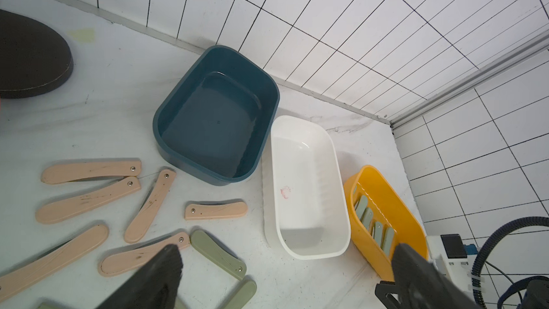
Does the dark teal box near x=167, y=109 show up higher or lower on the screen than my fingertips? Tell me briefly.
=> The dark teal box near x=167, y=109 is higher in the image.
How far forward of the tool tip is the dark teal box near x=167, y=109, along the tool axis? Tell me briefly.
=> Approx. 24.2 centimeters.
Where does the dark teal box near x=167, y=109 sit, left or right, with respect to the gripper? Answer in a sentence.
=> It's left for the dark teal box near x=167, y=109.
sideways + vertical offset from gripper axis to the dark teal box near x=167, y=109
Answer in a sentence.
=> It's 17.0 centimeters to the left and 3.4 centimeters down in the gripper's frame.
